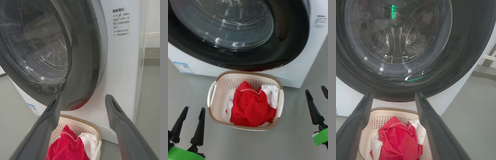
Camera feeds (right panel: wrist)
Comparing the basket near 375,118 and the spot at pixel 476,59, the more distant object is the basket near 375,118.
The spot at pixel 472,43 is at a depth of thirty-two centimetres.
The real-world distance between the spot at pixel 352,12 and the spot at pixel 478,127 is approximately eighty-nine centimetres.
Between the spot at pixel 474,54 and the spot at pixel 480,118, the greater distance from the camera belongs to the spot at pixel 480,118.
Between the spot at pixel 478,127 and the spot at pixel 352,12, the one lying at greater depth is the spot at pixel 478,127.
The spot at pixel 350,83 and the basket near 375,118 are twenty-three centimetres apart.
The spot at pixel 350,83 lies at roughly thirty-four centimetres from the camera.
